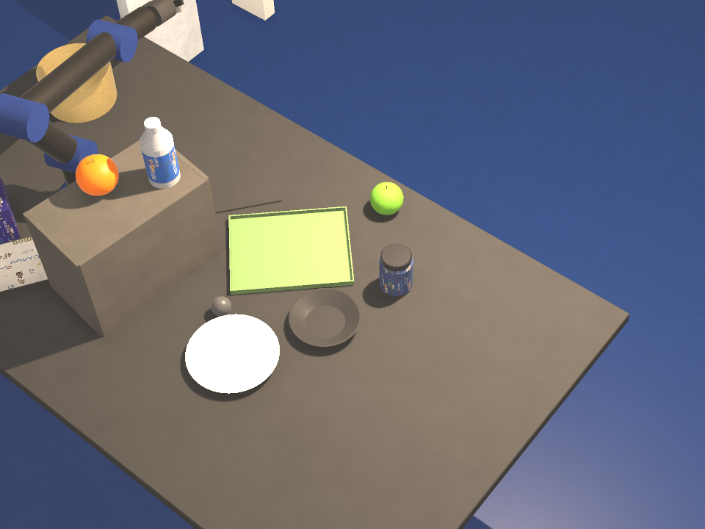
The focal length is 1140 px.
[request] Compute the norm of the vector from the bottle located at 159,154 to the tray located at 289,250. In centimetres, please. Round it. Write numbers in words.
[reply] Thirty-nine centimetres
[request] Compute the norm of the vector from point 291,162 to the plate located at 232,353. In centimetres, please. Round it. Write numbers in words.
[reply] Fifty-two centimetres
[request] Compute the norm of the vector from point 670,113 to the ball located at 221,306. In centimetres, please. Round it. Write numbers in words.
[reply] Two hundred twelve centimetres
[request] Compute the norm of the vector from point 595,18 to point 635,283. In centimetres, please. Round it. Write numbers in words.
[reply] One hundred twenty-one centimetres
[request] Compute the norm of the vector from point 89,86 to point 585,523. In centimetres, please. Round it. Write numbers in words.
[reply] One hundred sixty-five centimetres
[request] From this vantage point, how far off is point 89,86, in centimetres? Round it. Write numbers in words.
[reply] Two hundred seventy centimetres
